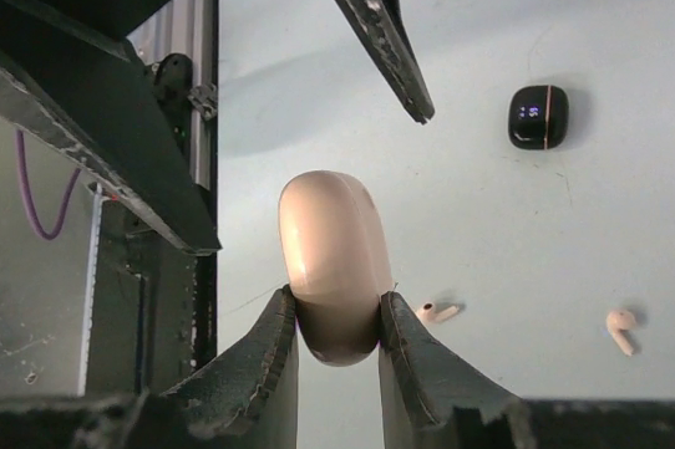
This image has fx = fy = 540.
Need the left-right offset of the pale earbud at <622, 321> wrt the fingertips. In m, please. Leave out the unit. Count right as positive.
0.190
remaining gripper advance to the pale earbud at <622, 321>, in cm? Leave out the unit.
10.7
